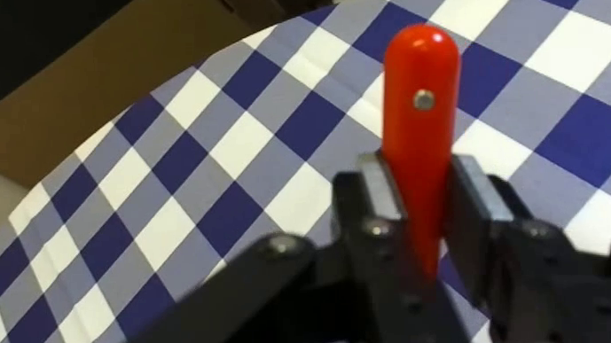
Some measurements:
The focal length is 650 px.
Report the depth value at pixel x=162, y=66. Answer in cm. 119.0
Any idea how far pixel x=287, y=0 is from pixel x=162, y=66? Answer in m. 0.305
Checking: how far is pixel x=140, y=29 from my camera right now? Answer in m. 1.120
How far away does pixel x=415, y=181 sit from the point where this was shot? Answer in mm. 161
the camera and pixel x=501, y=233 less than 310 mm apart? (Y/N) Y
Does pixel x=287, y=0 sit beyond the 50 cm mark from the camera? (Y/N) Y
